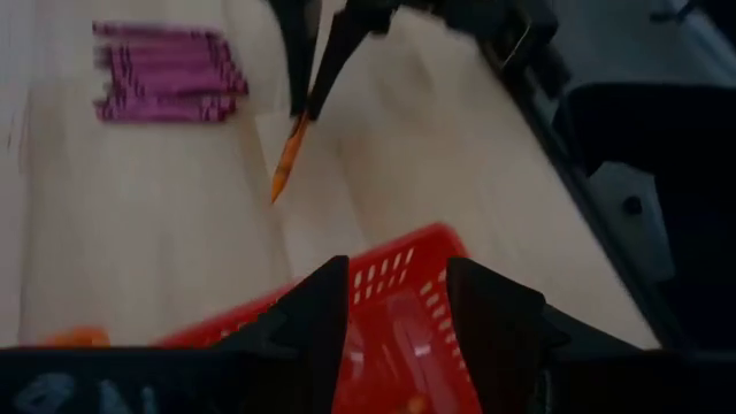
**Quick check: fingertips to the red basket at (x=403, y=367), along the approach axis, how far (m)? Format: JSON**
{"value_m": 0.064}

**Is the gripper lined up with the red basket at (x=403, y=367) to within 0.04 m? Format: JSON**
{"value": false}

